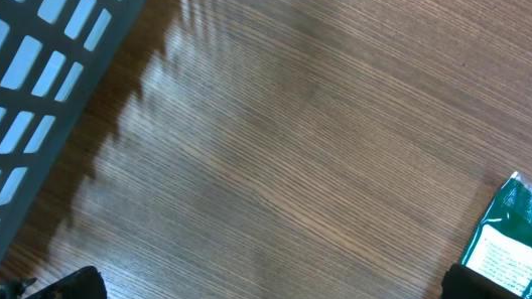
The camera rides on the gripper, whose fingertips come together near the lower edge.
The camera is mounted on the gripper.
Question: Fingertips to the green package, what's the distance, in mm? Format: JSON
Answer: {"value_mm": 255}

